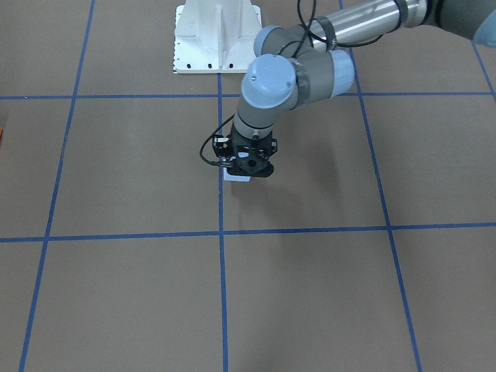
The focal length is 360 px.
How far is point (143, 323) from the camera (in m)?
0.748
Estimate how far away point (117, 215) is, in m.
0.843
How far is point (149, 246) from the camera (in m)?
0.813
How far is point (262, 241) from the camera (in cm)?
83.1
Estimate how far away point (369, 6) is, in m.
0.704
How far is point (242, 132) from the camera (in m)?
0.646
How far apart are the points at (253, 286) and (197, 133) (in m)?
0.423
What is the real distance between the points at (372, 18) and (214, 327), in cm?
70.4
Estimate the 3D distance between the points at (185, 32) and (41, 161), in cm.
53.8
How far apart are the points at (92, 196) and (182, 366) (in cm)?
43.8
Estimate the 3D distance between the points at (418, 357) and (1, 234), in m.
0.950
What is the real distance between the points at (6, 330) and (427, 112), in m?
1.156
